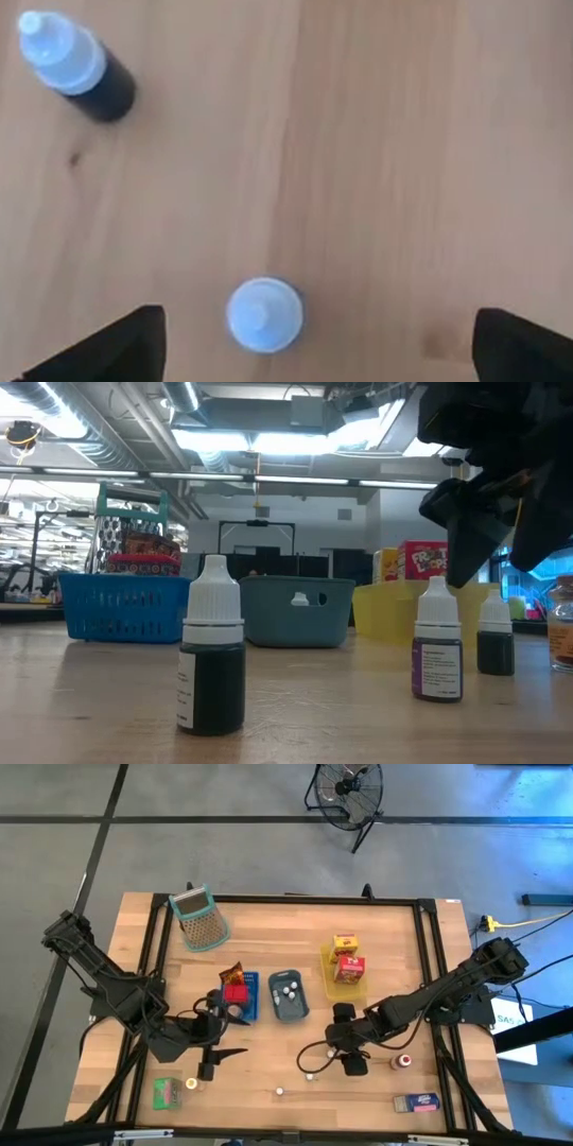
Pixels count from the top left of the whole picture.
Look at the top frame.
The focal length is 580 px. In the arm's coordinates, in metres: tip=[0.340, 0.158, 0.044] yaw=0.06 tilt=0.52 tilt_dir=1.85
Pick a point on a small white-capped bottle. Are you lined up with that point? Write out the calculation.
Small white-capped bottle: at (264, 314)
Where the gripper would land: (332, 330)
Offset right in the picture ~ -0.015 m
Offset up in the picture ~ 0.004 m
Picture right, in the arm's axes = (cos(yaw), sin(yaw)) = (cos(0.06), sin(0.06)) = (0.998, 0.060)
Picture up, in the arm's axes = (-sin(yaw), cos(yaw)) = (-0.060, 0.998)
Move = offset right * picture right + offset up * picture up = -0.015 * (0.998, 0.060) + 0.004 * (-0.060, 0.998) = (-0.015, 0.003) m
Goal = tip + move = (0.340, 0.158) + (-0.015, 0.003) = (0.325, 0.161) m
Distance to move = sqrt((-0.015)**2 + 0.003**2) = 0.015 m
Lined up (within 0.02 m)? 0.015 < 0.02, so yes
